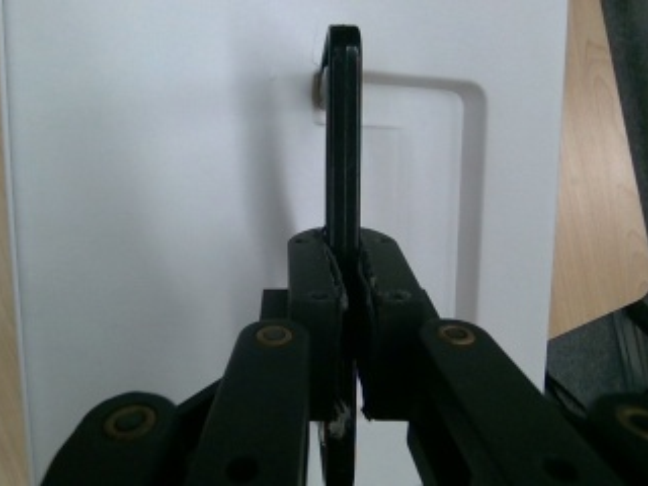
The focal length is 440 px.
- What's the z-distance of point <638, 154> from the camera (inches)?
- approx. 46.5 inches
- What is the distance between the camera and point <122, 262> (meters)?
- approx. 0.135 meters
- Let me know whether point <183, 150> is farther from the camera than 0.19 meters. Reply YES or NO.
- NO
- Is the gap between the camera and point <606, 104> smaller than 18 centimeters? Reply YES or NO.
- NO
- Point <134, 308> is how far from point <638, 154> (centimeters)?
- approx. 138.8 centimeters
